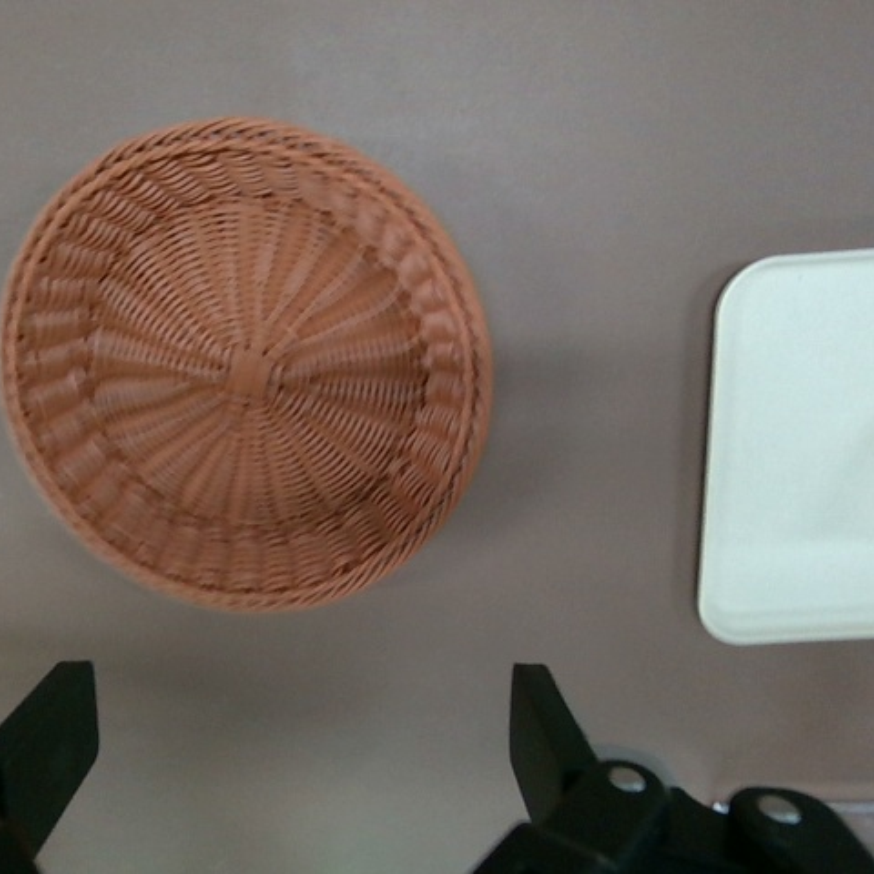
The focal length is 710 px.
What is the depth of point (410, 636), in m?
0.519
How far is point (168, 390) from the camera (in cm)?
45.9
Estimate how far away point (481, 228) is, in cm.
43.4
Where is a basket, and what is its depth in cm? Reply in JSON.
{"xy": [244, 346], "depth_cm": 44.5}
